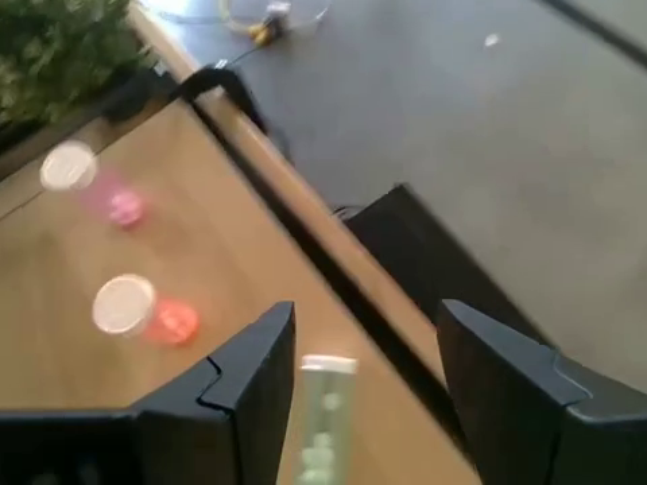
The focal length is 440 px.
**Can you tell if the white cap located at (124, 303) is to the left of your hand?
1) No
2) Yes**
2

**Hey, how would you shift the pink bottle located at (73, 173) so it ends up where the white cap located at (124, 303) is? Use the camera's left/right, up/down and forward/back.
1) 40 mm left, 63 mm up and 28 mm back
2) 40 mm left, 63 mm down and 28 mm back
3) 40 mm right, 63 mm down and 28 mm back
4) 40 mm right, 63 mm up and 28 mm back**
3

